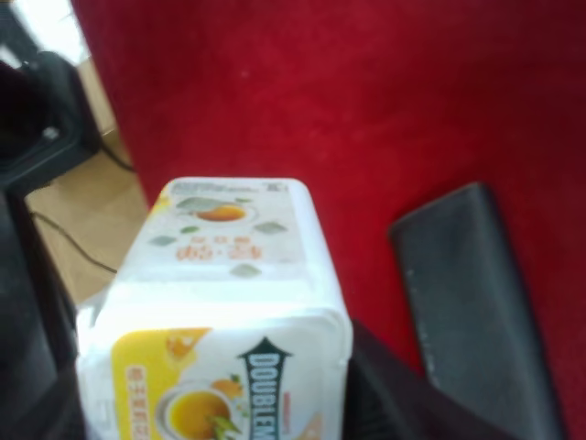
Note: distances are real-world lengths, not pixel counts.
The distance separating point [426, 152] and point [383, 310] is roughly 0.09 m.
From the lens, point [205, 18] is about 0.36 m away.
From point [449, 227] to point [428, 54] it is 0.10 m.
